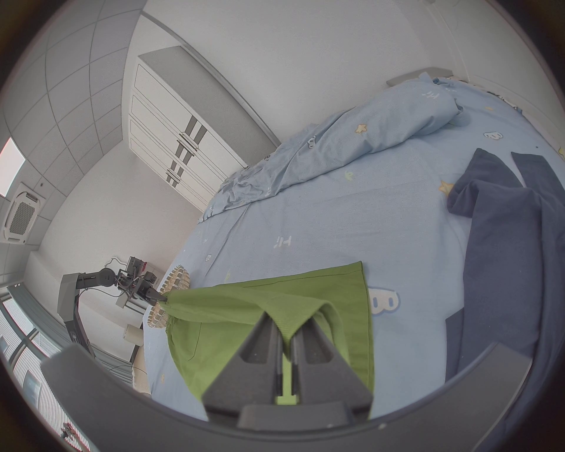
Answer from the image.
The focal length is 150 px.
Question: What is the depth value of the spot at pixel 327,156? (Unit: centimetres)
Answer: 40.6 centimetres, roughly.

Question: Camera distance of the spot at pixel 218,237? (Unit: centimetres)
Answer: Around 66.4 centimetres.

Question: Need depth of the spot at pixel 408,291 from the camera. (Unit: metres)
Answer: It's roughly 0.138 metres from the lens.

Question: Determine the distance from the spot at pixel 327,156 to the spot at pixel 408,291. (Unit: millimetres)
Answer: It comes to 385 millimetres.

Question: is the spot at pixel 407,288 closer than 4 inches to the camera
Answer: no

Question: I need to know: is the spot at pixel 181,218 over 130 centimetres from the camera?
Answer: yes

